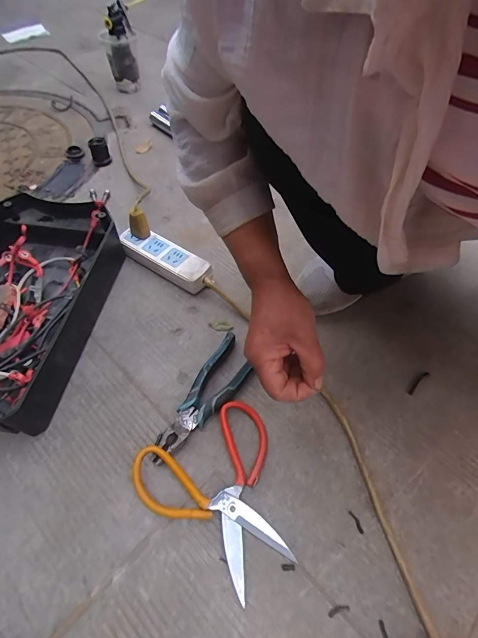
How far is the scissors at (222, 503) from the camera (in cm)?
40.4
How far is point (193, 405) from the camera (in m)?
0.456
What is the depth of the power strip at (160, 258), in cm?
59.5
